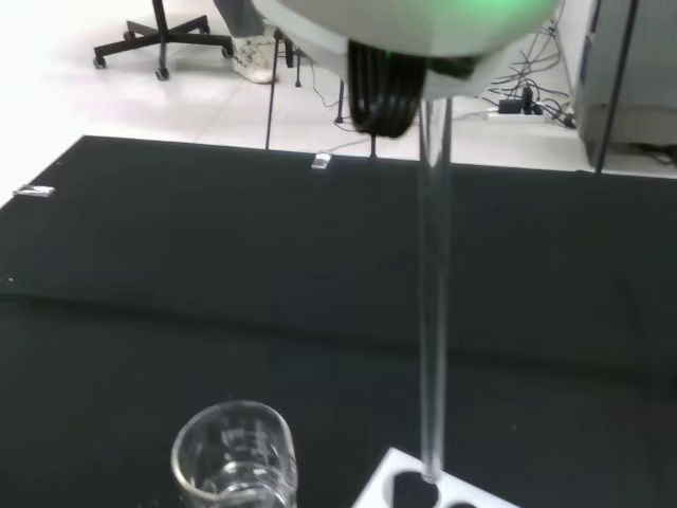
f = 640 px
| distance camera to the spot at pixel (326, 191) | 0.8 m |
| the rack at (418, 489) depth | 0.4 m |
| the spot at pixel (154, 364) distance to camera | 0.6 m |
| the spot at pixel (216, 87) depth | 2.8 m |
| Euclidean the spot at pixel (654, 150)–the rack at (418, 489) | 2.2 m |
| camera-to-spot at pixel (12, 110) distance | 2.6 m |
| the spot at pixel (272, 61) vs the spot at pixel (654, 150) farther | The spot at pixel (272, 61) |
